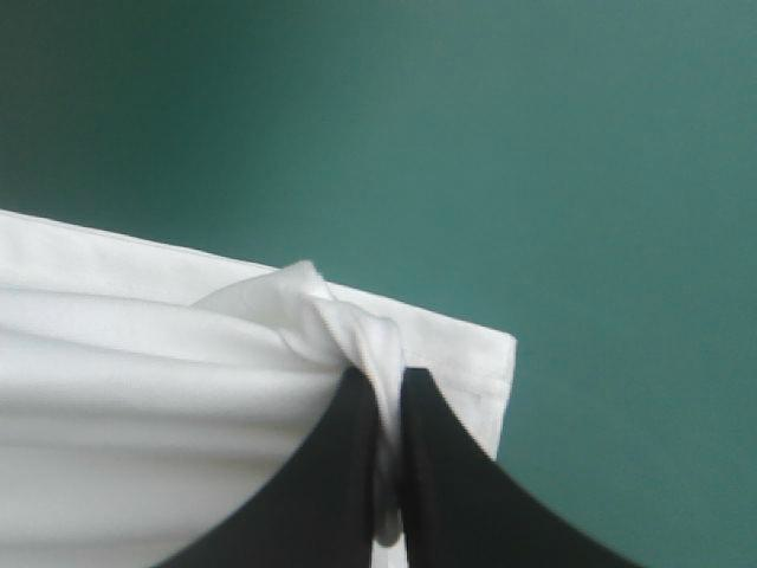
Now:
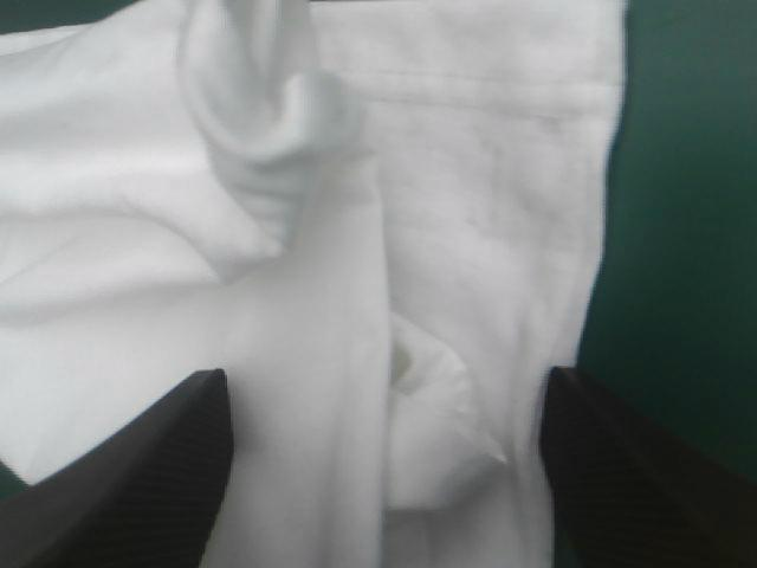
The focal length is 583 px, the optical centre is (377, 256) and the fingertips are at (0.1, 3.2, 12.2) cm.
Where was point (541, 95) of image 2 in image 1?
[475, 381]
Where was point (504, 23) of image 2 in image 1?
[462, 336]
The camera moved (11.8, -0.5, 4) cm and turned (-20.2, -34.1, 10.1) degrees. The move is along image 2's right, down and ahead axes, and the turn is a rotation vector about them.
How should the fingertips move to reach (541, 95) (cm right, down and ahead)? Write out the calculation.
Same point in image 1: (475, 381)
Lens distortion: small
Without the rotation = (475, 381) rotated by (20.2, 34.1, -10.1) degrees = (942, 108)
Disparity in x = 942 − 541 = 401 px
Pixels from centre = 942 − 377 = 565 px
Depth = (focal length × move right − pixels from centre × move ahead) ÷ disparity = (583 × 11.8 − 565 × 4) ÷ 401 = (6879.4 − 2260) ÷ 401 = 4619.4 ÷ 401 = 11.5 cm
Right of the camera = (x − centre x) × depth ÷ focal length = (541 − 377) × 11.5 ÷ 583 = 3.2 cm
Down from the camera = (y − centre y) × depth ÷ focal length = (95 − 256) × 11.5 ÷ 583 = -3.2 cm
Offset = (right, down, depth) − fingertips = (3.2, -3.2, 11.5) − (0.1, 3.2, 12.2) = (3.1, -6.4, -0.7) cm
Between the fingers? no
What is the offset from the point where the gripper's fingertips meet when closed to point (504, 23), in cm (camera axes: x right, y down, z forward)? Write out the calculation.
Same point in image 1: (462, 336)
Lens distortion: small
Without the rotation = (462, 336) rotated by (20.2, 34.1, -10.1) degrees = (917, 50)
Disparity in x = 917 − 504 = 413 px
Pixels from centre = 917 − 377 = 540 px
Depth = (focal length × move right − pixels from centre × move ahead) ÷ disparity = (583 × 11.8 − 540 × 4) ÷ 413 = (6879.4 − 2160) ÷ 413 = 4719.4 ÷ 413 = 11.4 cm
Right of the camera = (x − centre x) × depth ÷ focal length = (504 − 377) × 11.4 ÷ 583 = 2.5 cm
Down from the camera = (y − centre y) × depth ÷ focal length = (23 − 256) × 11.4 ÷ 583 = -4.6 cm
Offset = (right, down, depth) − fingertips = (2.5, -4.6, 11.4) − (0.1, 3.2, 12.2) = (2.4, -7.8, -0.8) cm
Between the fingers? no
